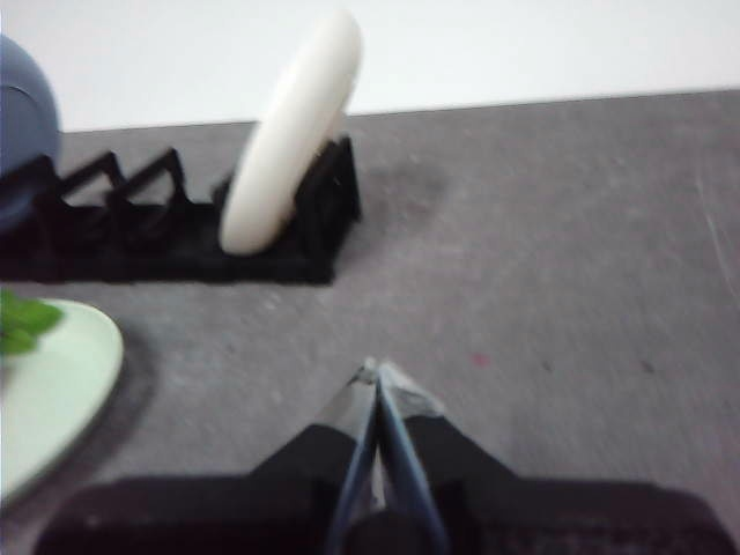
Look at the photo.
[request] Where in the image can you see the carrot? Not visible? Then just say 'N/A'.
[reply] N/A
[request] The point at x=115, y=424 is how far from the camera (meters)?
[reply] around 0.298 m
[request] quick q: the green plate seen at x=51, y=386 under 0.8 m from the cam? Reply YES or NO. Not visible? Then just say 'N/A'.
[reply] YES
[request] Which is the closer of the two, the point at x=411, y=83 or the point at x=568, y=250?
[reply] the point at x=568, y=250
